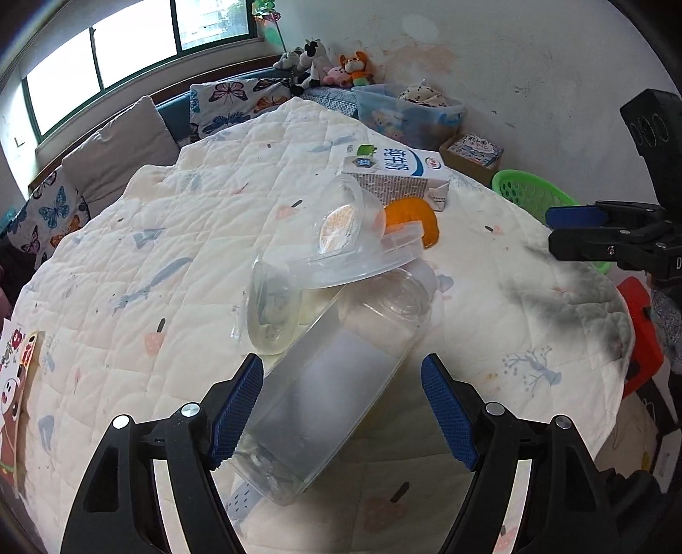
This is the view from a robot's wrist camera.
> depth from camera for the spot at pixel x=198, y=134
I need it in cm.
About 106.7 centimeters.
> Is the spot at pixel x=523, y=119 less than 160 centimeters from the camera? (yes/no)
Yes.
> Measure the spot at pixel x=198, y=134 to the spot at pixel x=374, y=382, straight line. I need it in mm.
About 1485 millimeters.
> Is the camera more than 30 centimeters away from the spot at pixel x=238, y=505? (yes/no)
No.
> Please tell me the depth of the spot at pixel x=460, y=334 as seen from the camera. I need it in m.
About 0.175 meters.
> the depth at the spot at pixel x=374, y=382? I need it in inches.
About 6.2 inches.
